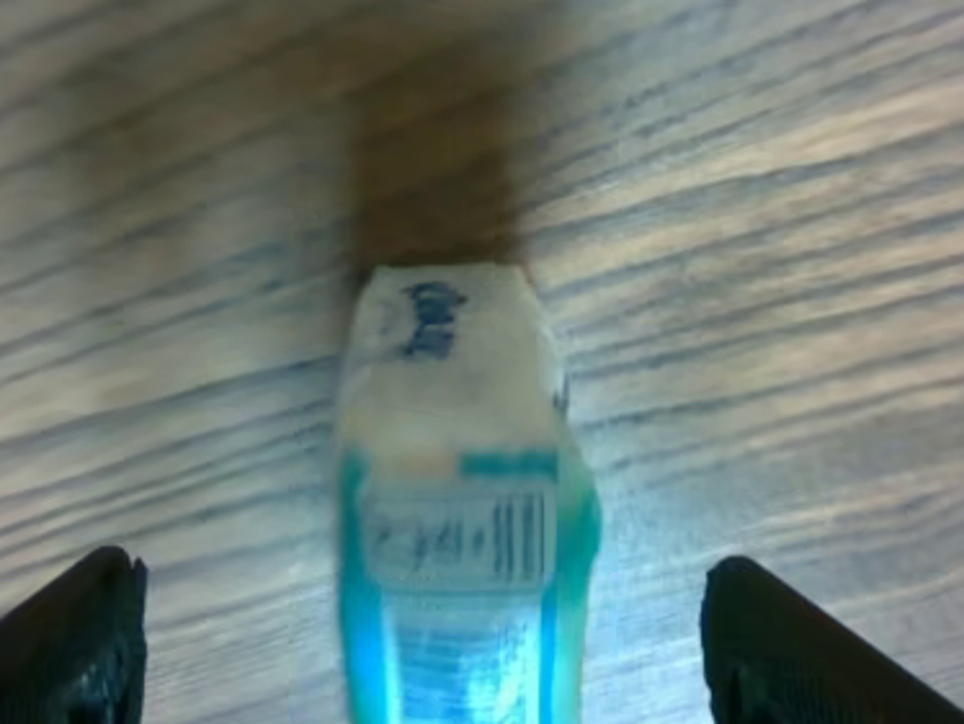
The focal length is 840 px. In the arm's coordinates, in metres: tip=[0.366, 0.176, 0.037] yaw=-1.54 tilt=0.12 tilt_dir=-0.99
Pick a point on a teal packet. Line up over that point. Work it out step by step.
Teal packet: at (467, 498)
Where the gripper would land: (444, 596)
Gap right in the image: about 0.002 m
Gap up in the image: about 0.019 m
Image right, in the arm's axes = (cos(yaw), sin(yaw)) = (cos(-1.54), sin(-1.54)) = (0.031, -1.000)
Image up, in the arm's axes = (-sin(yaw), cos(yaw)) = (1.000, 0.031)
Move = gap right * image right + gap up * image up = 0.002 * (0.031, -1.000) + 0.019 * (1.000, 0.031) = (0.019, -0.001) m
Goal = tip + move = (0.366, 0.176) + (0.019, -0.001) = (0.385, 0.175) m
Length of the move = sqrt(0.019^2 + (-0.001)^2) = 0.019 m
Lined up before the move (within 0.02 m)? 0.019 < 0.02, so yes
